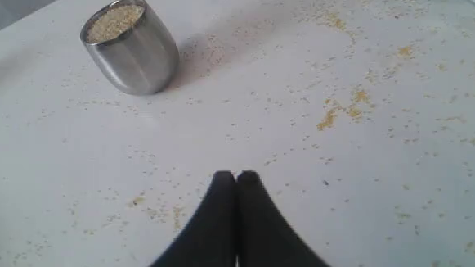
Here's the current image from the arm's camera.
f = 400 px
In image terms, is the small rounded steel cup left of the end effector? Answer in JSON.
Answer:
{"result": true}
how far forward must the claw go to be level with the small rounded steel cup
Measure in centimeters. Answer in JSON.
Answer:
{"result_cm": 23.4}
